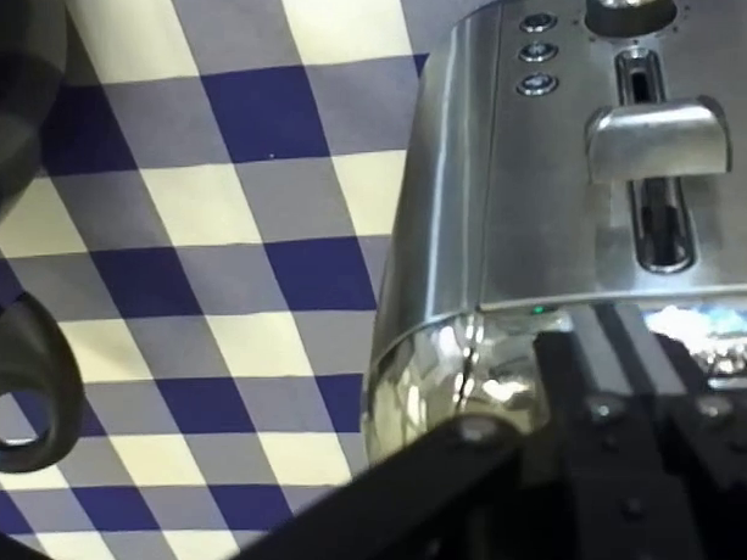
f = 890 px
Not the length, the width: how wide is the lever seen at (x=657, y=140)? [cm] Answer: Approx. 1.7 centimetres.
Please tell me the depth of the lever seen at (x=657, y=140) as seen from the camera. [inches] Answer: Approx. 7.8 inches.
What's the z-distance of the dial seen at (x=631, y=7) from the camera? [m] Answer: Approx. 0.253 metres.
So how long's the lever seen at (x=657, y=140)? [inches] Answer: Approx. 1.2 inches.
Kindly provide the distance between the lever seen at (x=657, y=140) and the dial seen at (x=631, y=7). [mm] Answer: Approx. 72 millimetres.
